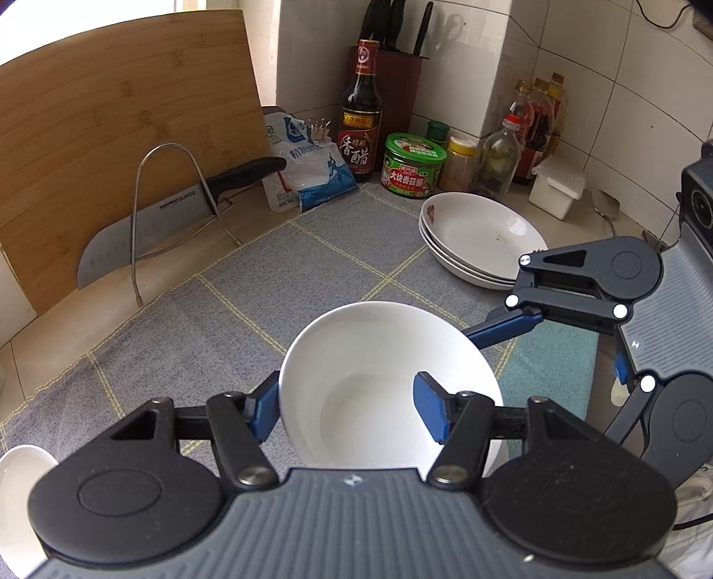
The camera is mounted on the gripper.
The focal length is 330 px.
The grey checked mat at x=223, y=276 — depth? 357 mm
Camera distance of the green tub at x=412, y=166? 490 mm
Could you tell me how far apart the grey checked mat at x=223, y=276 and the green tub at x=412, y=166 really are? 332 mm
